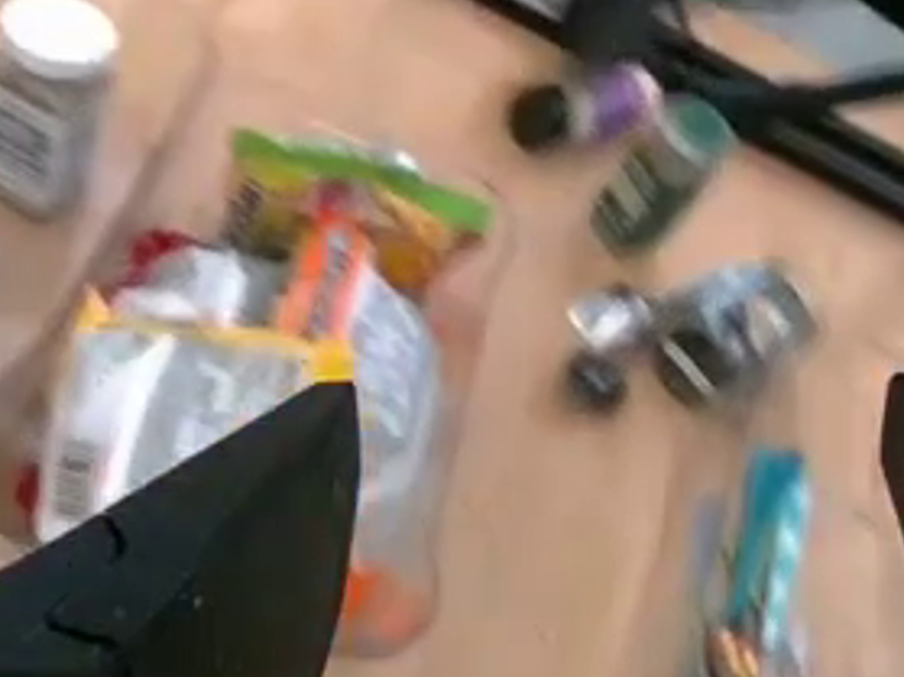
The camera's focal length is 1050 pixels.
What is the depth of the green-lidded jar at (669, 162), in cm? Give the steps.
Physical span: about 11.3 cm
Opposite edges: (606, 247), (711, 107)
Span in the image = sqrt((711 - 606)^2 + (247 - 107)^2) = 175 px
Depth = focal length * physical span / span in the image = 1050 * 11.3 / 175 = 67.8 cm
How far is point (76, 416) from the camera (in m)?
0.387
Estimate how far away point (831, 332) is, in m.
0.733
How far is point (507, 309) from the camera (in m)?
0.617
